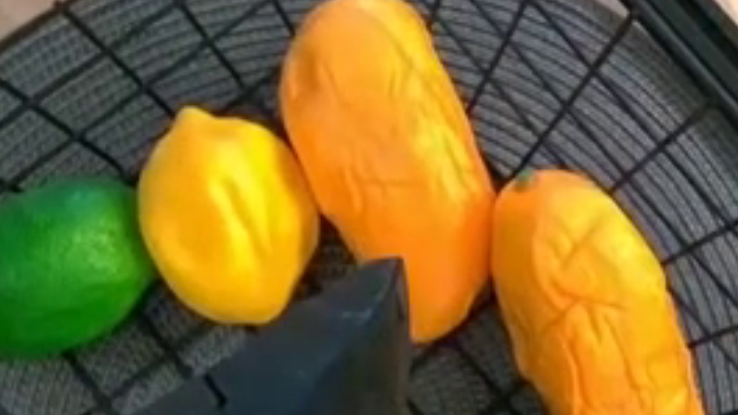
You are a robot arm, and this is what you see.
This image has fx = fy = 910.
Input: Is the point at (575,226) in front of the point at (438,45), as seen from the camera?
Output: yes
Input: Is the point at (416,210) in front of the point at (168,330), as seen from the camera?
Output: yes
Input: Is the point at (201,90) in front of the point at (324,93), as seen from the camera?
Output: no
Input: Distance of the point at (424,101) from the lens?
Output: From the lens, the point at (424,101) is about 11.4 in away.
Input: What's the distance between the point at (424,101) and the point at (438,45)?
Output: The segment joining the point at (424,101) and the point at (438,45) has a length of 2.4 in.
Input: How far are the point at (201,90) and the point at (416,210) from each other?
Output: Straight-line distance, the point at (201,90) to the point at (416,210): 4.2 in.
